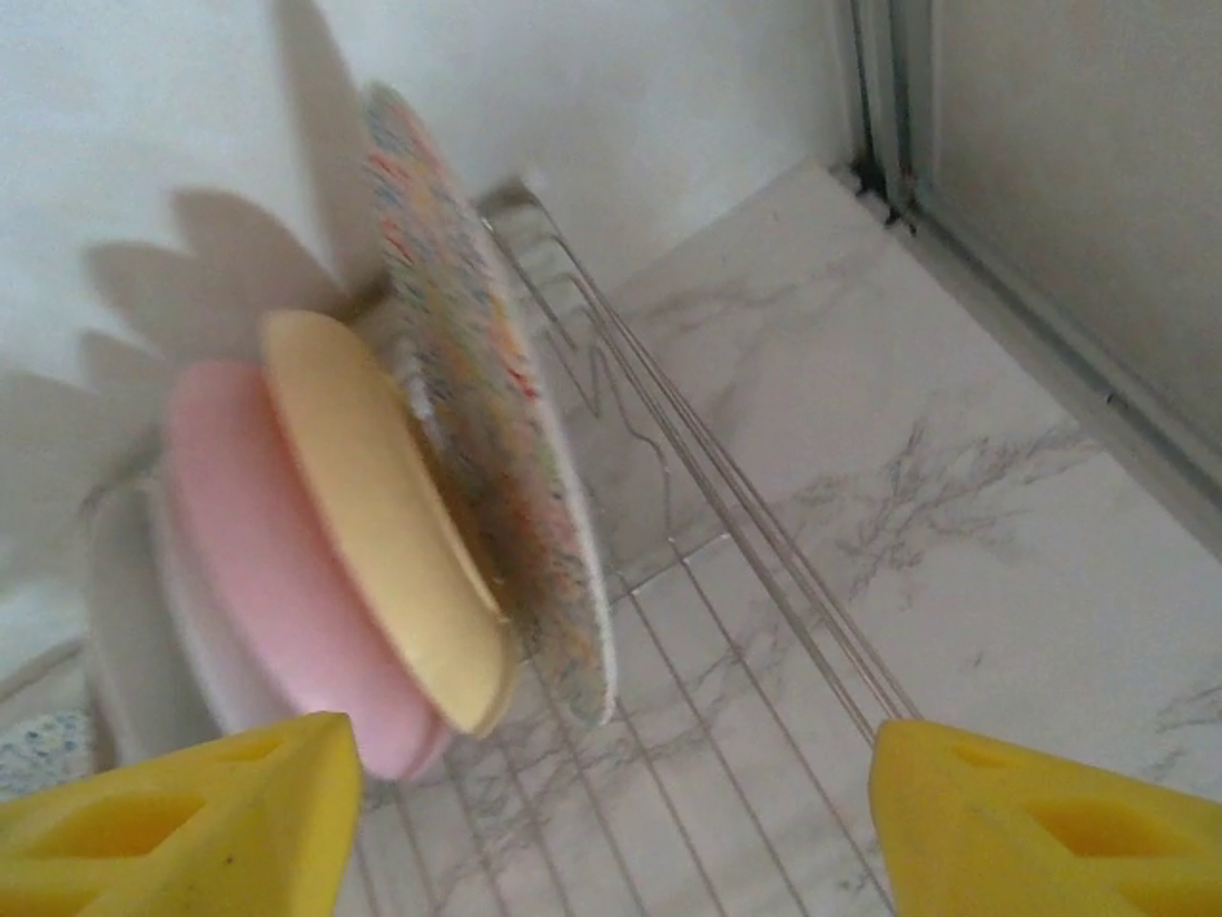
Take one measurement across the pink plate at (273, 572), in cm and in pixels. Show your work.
Real size ≈ 16.8 cm
Opposite edges: (181, 376), (393, 778)
Size in pixels = √((393 − 181)² + (778 − 376)²) = 454 px
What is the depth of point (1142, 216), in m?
0.320
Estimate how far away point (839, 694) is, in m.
0.333
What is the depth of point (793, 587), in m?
0.364
